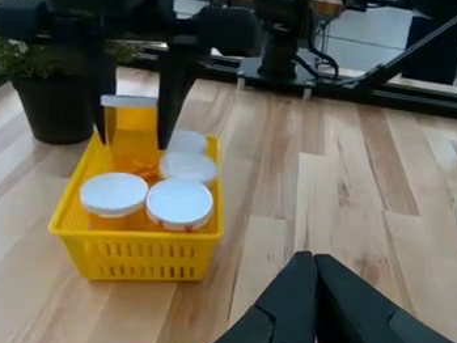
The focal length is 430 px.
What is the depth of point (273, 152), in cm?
51.6
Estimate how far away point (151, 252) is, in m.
0.29
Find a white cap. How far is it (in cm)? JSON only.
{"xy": [114, 191], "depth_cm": 29.3}
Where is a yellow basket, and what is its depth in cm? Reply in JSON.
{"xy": [152, 253], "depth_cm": 29.5}
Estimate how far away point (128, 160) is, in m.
0.34
